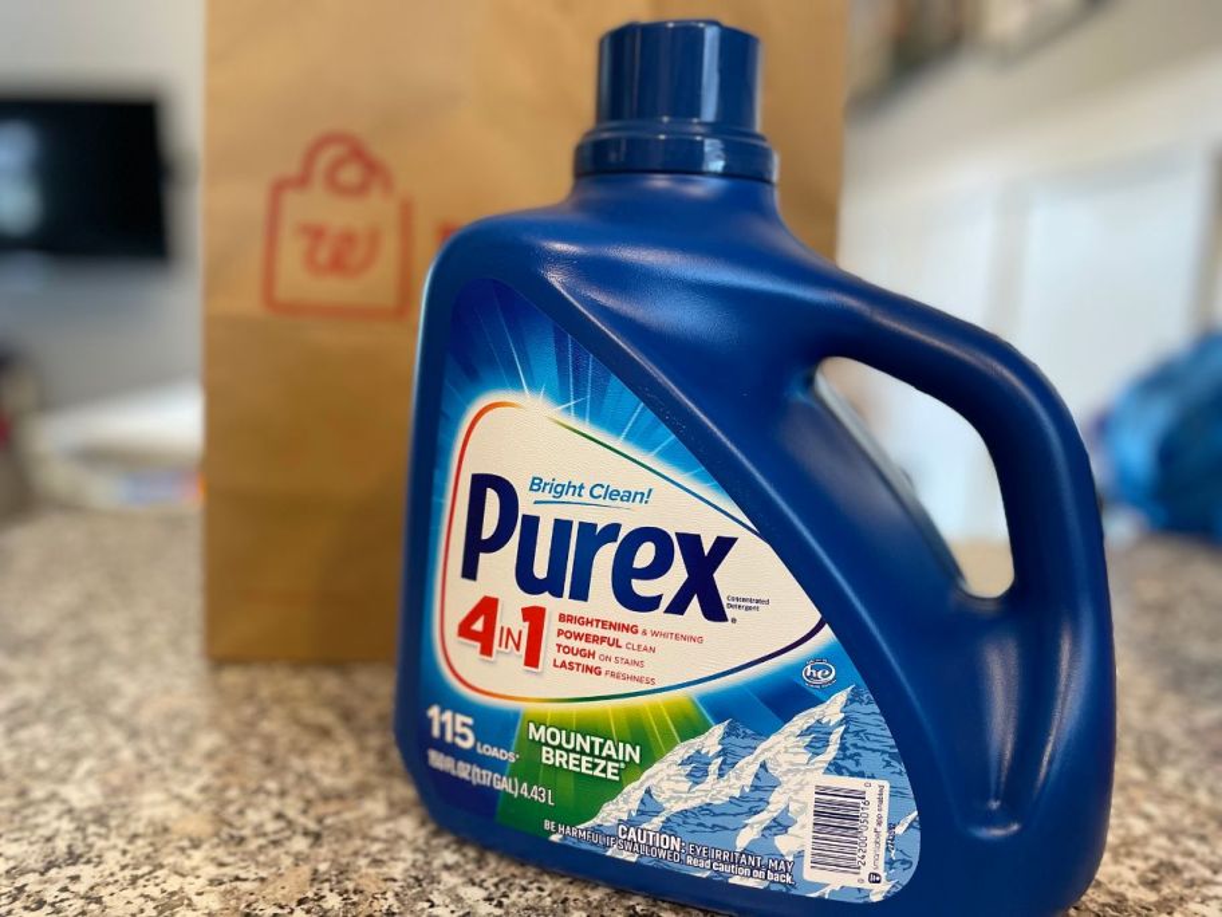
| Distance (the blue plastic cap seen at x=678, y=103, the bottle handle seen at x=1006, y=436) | 16 centimetres |
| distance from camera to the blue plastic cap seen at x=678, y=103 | 53 centimetres |
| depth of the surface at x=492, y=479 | 53 centimetres |
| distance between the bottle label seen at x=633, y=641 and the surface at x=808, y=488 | 8 centimetres |
